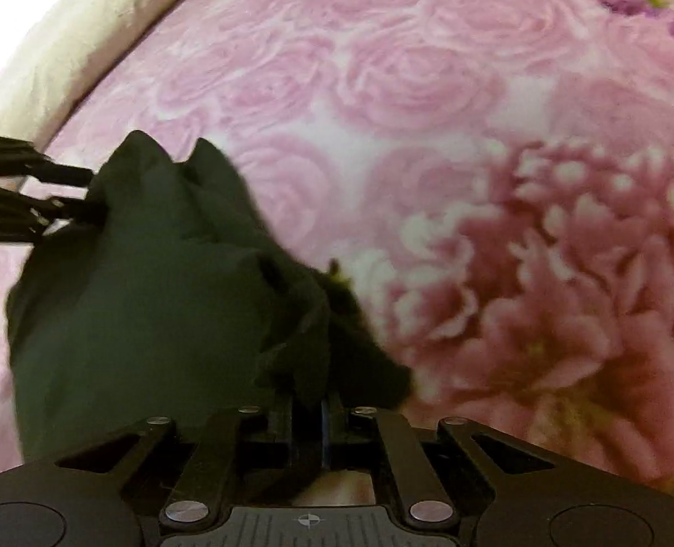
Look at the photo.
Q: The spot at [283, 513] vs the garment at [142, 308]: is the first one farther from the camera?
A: no
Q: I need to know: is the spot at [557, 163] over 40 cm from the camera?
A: no
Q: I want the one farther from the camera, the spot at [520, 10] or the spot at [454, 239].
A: the spot at [520, 10]
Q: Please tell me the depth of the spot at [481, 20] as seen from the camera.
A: 27.1 cm
